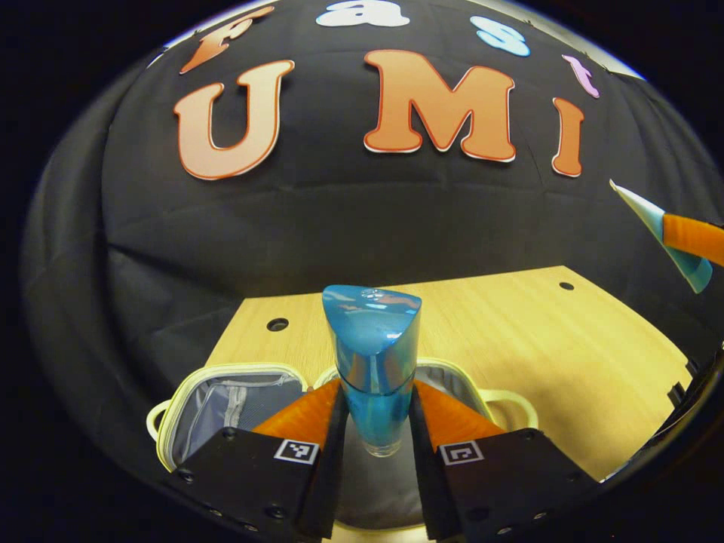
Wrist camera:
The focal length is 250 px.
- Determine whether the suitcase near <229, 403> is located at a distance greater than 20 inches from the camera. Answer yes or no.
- no
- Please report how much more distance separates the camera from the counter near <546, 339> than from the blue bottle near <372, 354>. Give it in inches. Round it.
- ~14 inches
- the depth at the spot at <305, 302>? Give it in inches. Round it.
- ~27 inches
